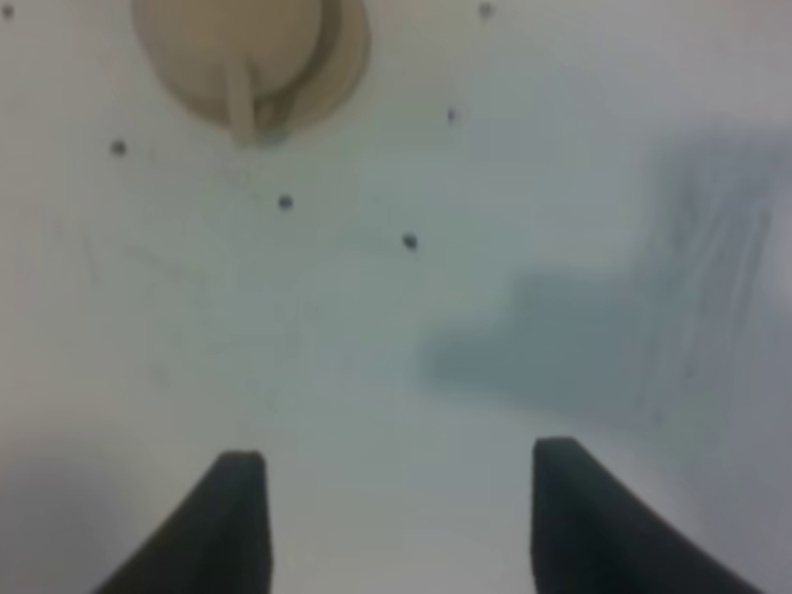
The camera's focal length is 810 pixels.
- How far is the teapot located at 228,11 beyond where the jaws currently end, along the gripper axis, in cm? Return JSON.
- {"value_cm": 27.5}
- In its own camera frame, must the tool tip rise or drop to point straight at the teapot located at 228,11? Return JSON.
- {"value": "up"}
- What direction, left or right, puts the gripper in line with the teapot located at 228,11? Return JSON.
- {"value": "left"}
